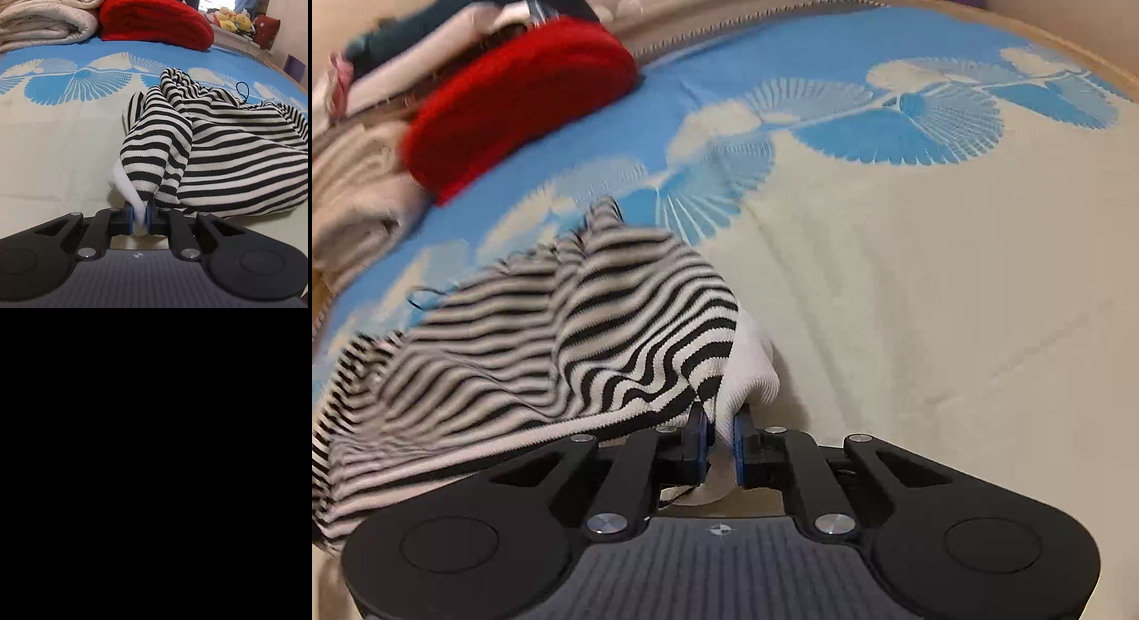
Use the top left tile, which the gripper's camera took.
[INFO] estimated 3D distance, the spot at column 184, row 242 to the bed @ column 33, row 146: 9.9 in
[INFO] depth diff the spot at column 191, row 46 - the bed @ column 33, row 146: 22.0 in
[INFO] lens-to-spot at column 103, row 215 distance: 3.6 in
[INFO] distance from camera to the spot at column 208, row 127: 7.6 in
